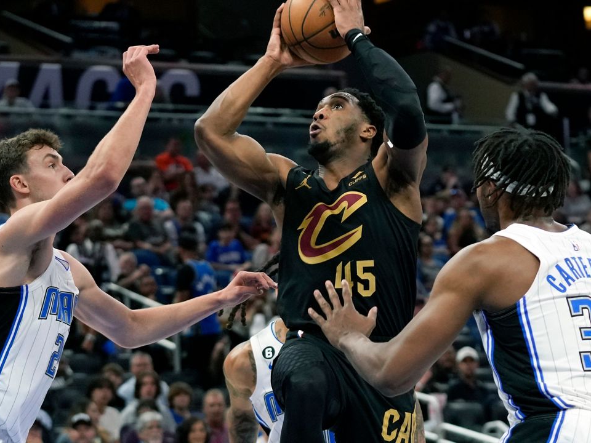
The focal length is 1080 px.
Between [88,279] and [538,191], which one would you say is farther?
[88,279]

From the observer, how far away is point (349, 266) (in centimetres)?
493

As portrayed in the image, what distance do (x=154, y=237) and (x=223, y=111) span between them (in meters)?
7.82

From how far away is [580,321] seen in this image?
3673 millimetres

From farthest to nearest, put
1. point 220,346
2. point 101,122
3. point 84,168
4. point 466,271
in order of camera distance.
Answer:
point 101,122, point 220,346, point 84,168, point 466,271

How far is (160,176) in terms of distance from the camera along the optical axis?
1460 centimetres

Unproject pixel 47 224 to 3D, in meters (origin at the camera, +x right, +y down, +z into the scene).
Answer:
(-1.01, 0.01, 4.39)

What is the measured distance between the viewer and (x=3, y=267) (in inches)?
179

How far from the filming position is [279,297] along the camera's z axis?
510cm

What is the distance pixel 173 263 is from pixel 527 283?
31.2 feet

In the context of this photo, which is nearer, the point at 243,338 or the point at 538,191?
the point at 538,191

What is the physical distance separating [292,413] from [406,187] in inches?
47.8

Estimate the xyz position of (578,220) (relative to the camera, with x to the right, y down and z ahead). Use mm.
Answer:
(4287, -14, 16296)

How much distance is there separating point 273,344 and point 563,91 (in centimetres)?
1676

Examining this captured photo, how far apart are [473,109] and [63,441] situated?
52.6 feet

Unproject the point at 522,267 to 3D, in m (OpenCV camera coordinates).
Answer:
(0.77, 0.16, 3.68)

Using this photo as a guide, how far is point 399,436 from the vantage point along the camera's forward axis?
4.85 m

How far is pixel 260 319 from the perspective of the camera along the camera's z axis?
37.6ft

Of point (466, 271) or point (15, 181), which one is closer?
point (466, 271)

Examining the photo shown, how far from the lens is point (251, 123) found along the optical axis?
1704 centimetres

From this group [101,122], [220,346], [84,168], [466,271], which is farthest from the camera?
[101,122]

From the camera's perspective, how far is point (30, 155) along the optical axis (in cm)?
486

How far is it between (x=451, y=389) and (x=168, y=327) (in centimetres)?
625
